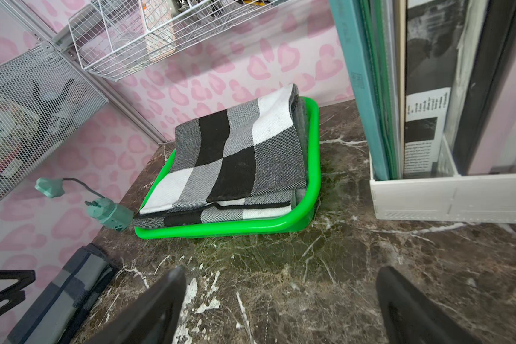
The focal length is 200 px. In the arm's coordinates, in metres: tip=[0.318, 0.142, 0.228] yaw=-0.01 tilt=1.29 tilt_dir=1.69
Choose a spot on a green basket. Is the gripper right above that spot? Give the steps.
Green basket: at (293, 222)
Where the gripper would land: (356, 343)
Offset right in the picture ≈ -0.034 m
Offset up in the picture ≈ 0.101 m
Picture right, in the arm's axes = (cos(yaw), sin(yaw)) = (cos(-0.01), sin(-0.01)) = (1.000, -0.010)
Picture up, in the arm's axes = (-sin(yaw), cos(yaw)) = (0.010, 1.000)
Move = offset right · picture right + offset up · picture up = -0.034 · (1.000, -0.010) + 0.101 · (0.010, 1.000) = (-0.033, 0.101) m
Target = tip + move = (0.318, 0.142) + (-0.033, 0.101) = (0.285, 0.243) m
Length of the move = √((-0.033)² + 0.101²) = 0.106 m
Lined up (within 0.02 m)? 0.106 ≥ 0.02, so no
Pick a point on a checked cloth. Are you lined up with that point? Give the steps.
Checked cloth: at (235, 176)
Where the gripper would land: (356, 343)
Offset right in the picture ≈ -0.123 m
Offset up in the picture ≈ 0.191 m
Picture right, in the arm's axes = (cos(yaw), sin(yaw)) = (cos(-0.01), sin(-0.01)) = (1.000, -0.010)
Picture up, in the arm's axes = (-sin(yaw), cos(yaw)) = (0.010, 1.000)
Move = offset right · picture right + offset up · picture up = -0.123 · (1.000, -0.010) + 0.191 · (0.010, 1.000) = (-0.121, 0.192) m
Target = tip + move = (0.318, 0.142) + (-0.121, 0.192) = (0.197, 0.334) m
Length of the move = √((-0.121)² + 0.192²) = 0.227 m
Lined up (within 0.02 m)? 0.227 ≥ 0.02, so no
